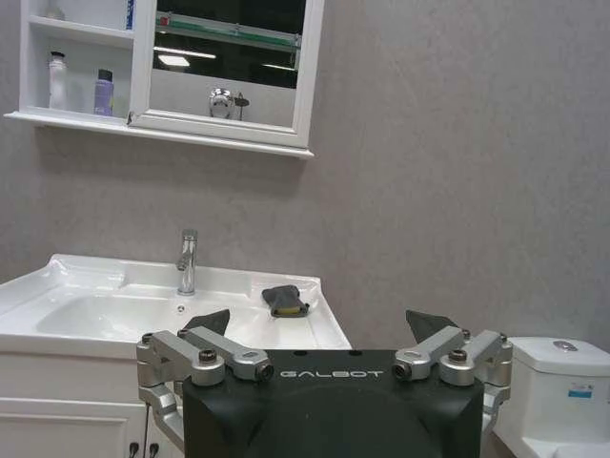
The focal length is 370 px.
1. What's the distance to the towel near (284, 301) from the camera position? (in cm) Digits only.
96.6
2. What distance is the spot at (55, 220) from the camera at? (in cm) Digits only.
103.4
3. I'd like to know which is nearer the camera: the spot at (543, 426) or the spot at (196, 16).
spot at (196, 16)
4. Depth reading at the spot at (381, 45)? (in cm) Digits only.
105.8
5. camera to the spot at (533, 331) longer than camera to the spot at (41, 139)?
yep
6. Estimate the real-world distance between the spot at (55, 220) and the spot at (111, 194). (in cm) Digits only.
17.3
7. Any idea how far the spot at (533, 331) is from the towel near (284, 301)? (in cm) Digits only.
85.9
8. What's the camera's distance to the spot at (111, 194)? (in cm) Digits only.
104.0
